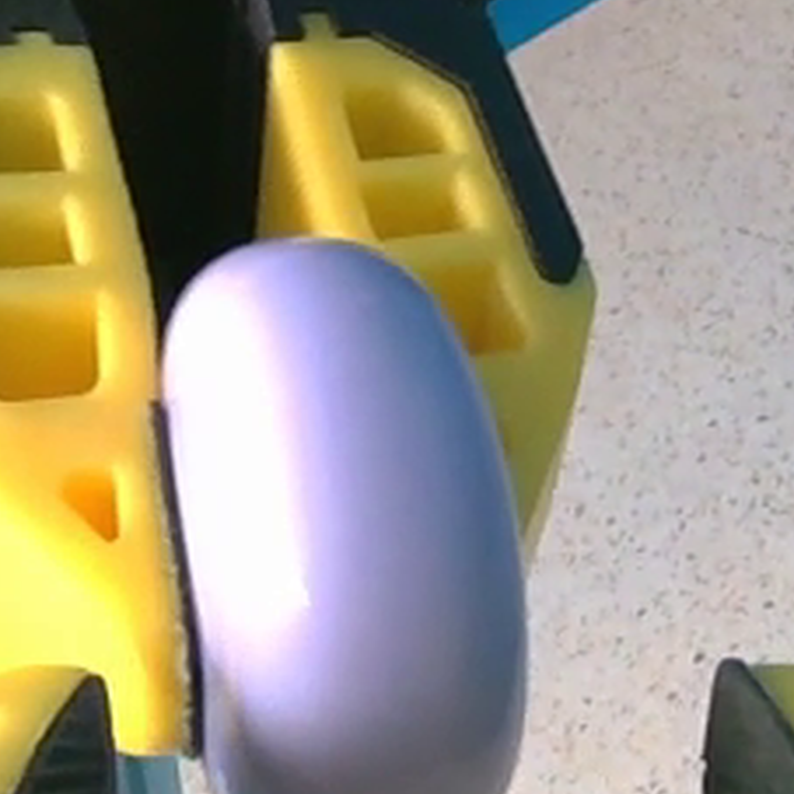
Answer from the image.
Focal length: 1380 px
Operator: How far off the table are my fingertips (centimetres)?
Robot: The drop is 32.8 centimetres.
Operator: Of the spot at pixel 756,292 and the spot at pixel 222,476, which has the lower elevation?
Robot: The spot at pixel 756,292 is lower.
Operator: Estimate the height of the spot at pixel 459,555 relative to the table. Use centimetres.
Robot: Its height is 33.7 centimetres.
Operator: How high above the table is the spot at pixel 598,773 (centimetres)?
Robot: Its height is 0.0 centimetres.
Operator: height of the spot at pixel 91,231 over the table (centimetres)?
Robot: It's 34.7 centimetres up.
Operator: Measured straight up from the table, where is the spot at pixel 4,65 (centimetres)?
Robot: It's 35.7 centimetres up.
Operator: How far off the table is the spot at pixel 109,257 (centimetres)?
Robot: It's 34.5 centimetres up.
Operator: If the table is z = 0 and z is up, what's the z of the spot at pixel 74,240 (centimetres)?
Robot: Its height is 34.7 centimetres.
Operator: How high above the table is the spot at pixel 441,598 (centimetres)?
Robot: Its height is 33.7 centimetres.
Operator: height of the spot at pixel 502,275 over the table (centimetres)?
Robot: It's 32.2 centimetres up.
